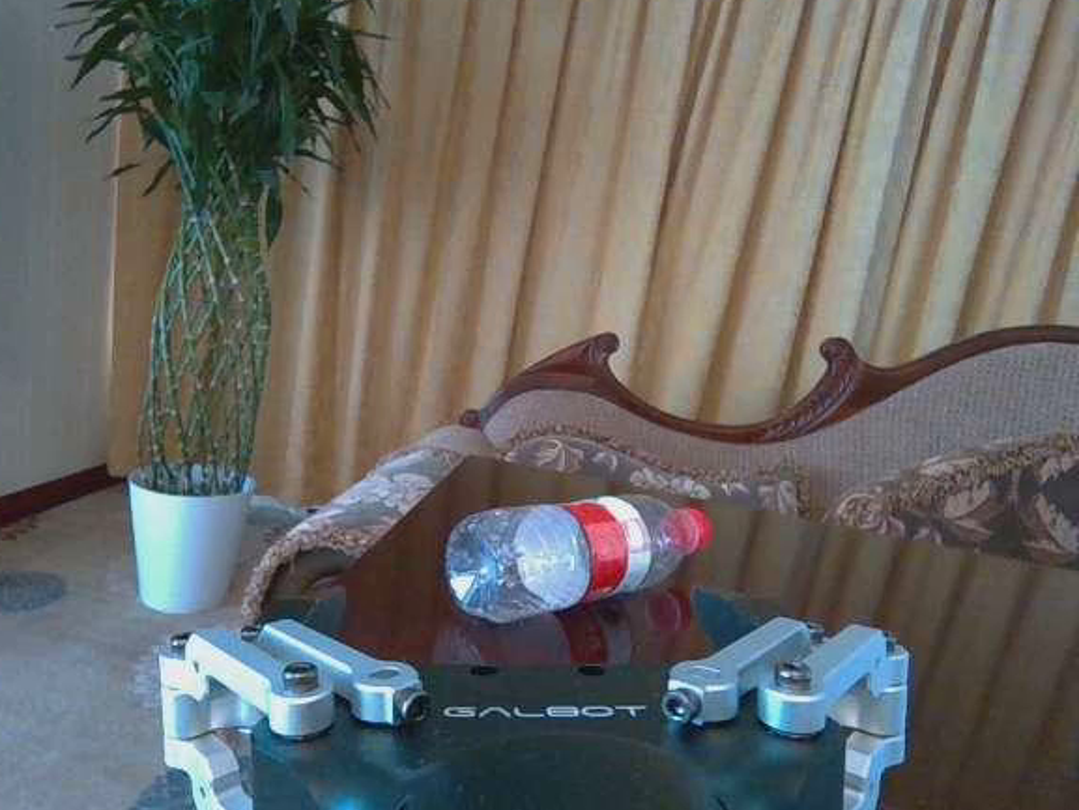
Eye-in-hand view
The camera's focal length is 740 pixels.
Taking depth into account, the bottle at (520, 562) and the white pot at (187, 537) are 67.7 inches apart.
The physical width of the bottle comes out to 2.3 inches.
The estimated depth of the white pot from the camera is 75.4 inches.
